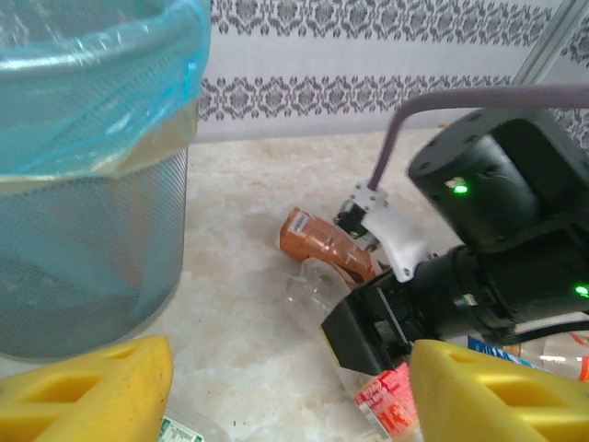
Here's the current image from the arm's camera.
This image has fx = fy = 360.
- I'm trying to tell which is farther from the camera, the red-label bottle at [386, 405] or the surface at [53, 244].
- The red-label bottle at [386, 405] is deeper.
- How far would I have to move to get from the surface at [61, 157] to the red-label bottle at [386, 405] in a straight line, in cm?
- approx 28.5 centimetres
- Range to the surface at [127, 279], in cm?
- Roughly 28.5 centimetres from the viewpoint.
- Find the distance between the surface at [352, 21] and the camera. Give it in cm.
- About 55.6 centimetres.
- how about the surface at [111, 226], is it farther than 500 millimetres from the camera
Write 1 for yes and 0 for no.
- 0
